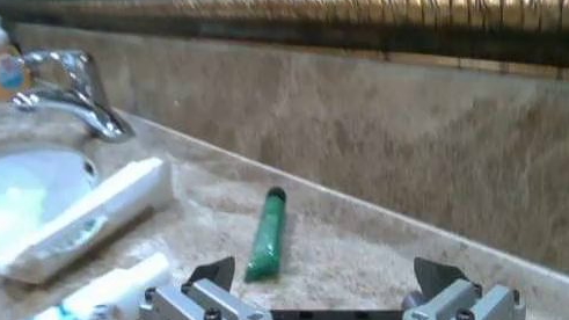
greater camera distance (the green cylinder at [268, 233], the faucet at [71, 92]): the faucet
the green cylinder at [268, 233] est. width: 0.029 m
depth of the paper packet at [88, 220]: 0.382 m
